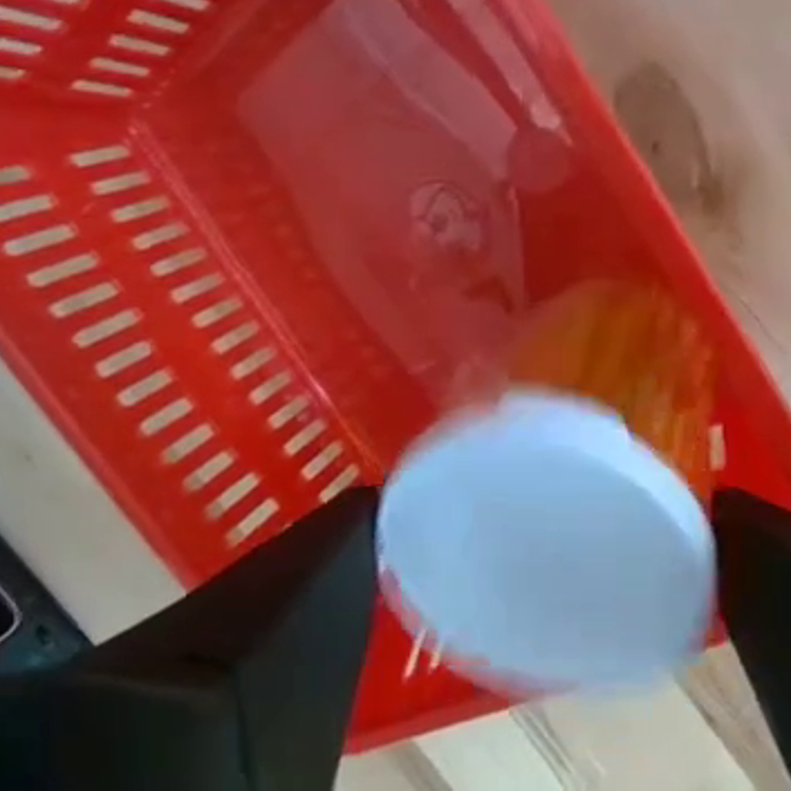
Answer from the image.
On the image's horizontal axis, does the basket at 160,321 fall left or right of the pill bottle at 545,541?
left
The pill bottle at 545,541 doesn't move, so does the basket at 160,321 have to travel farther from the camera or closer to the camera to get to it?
closer
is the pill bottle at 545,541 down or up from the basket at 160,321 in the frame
down
